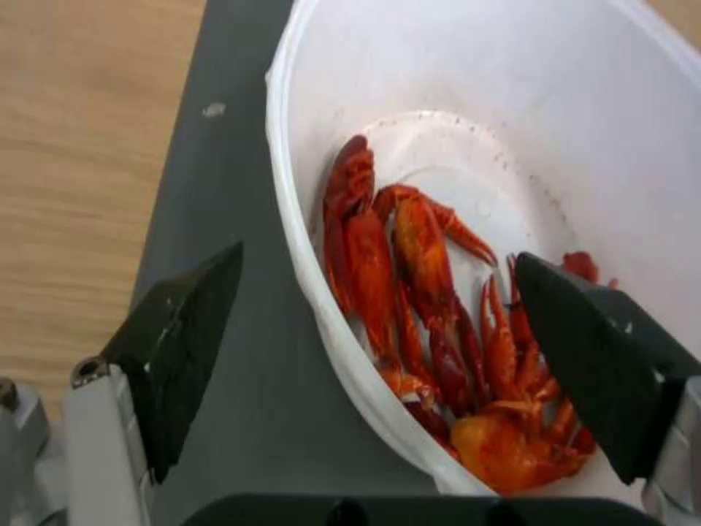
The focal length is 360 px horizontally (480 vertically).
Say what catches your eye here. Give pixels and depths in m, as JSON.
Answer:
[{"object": "red scraps", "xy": [450, 365], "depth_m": 0.187}]

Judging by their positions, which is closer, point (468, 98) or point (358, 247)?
point (358, 247)

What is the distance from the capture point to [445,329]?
19.3 centimetres

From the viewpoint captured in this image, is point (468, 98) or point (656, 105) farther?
point (468, 98)

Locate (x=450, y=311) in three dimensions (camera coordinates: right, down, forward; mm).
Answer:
(56, 19, 197)

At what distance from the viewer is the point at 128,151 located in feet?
0.769

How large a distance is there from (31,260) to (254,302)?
0.416 ft

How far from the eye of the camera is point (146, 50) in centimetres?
26.6

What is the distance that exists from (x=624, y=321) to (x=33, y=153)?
12.08 inches

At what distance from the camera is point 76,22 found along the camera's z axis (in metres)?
0.263

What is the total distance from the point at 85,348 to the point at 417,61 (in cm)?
23.8

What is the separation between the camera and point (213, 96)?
261 mm

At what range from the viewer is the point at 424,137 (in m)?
0.258

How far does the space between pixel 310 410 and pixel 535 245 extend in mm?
172

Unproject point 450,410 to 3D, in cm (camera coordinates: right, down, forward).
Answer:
(5.3, 5.8, 18.8)

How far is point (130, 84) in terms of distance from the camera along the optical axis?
25.3 centimetres

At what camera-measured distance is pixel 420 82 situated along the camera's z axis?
247 mm
